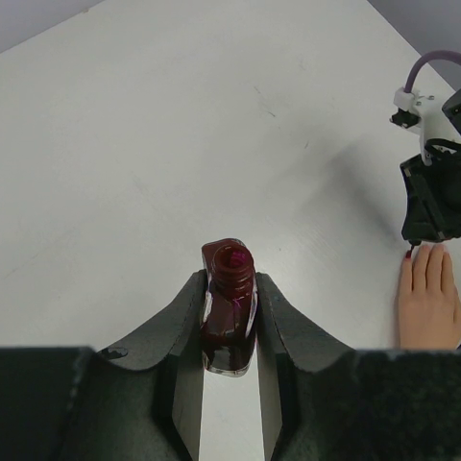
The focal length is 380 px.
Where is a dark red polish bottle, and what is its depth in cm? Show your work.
Pixel: (230, 300)
Opposite edges: (228, 375), (230, 239)
Size in the image = √((230 − 228)² + (375 − 239)²) = 136 px
Physical size ≈ 4.5 cm
Depth = focal length × physical size ÷ size in the image = 380 × 4.5 ÷ 136 = 12.6 cm
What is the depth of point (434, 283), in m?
0.497
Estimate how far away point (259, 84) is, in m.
0.552
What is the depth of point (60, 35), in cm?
51.5
